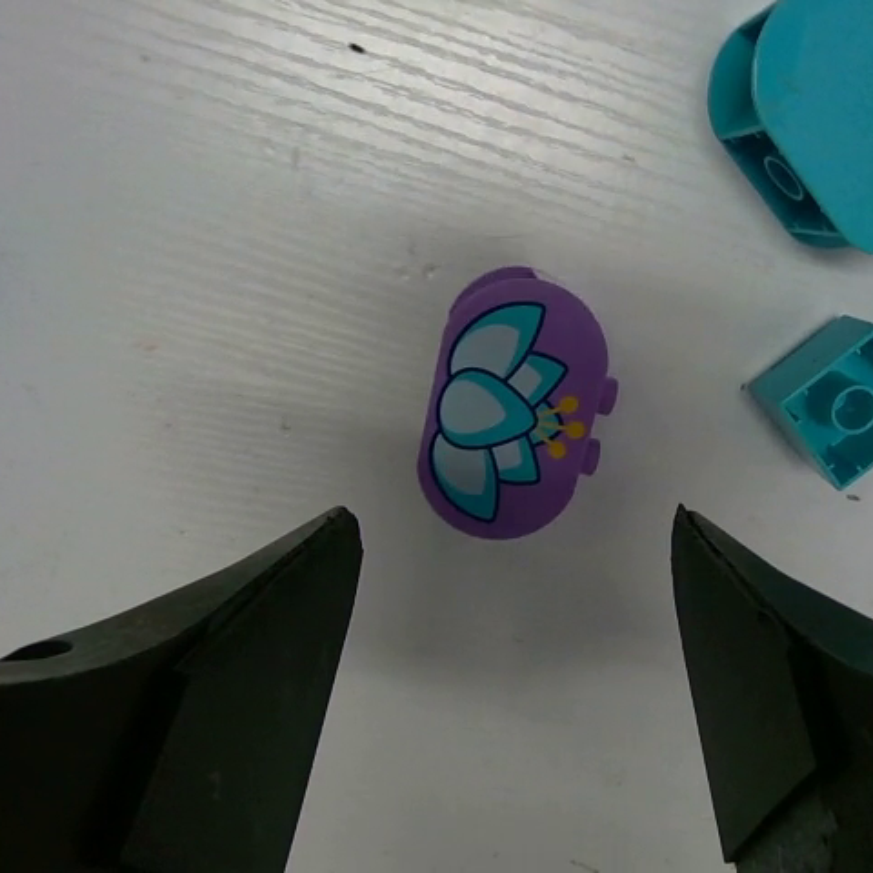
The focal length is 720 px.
- Relative to the gripper, how far over to the left or right is the cyan lego at pixel 841,395 in metres? Count right as positive.
= +0.082
- How far does the arm still need to advance before the fingertips are even with the cyan lego at pixel 841,395 in metres?
= 0.043
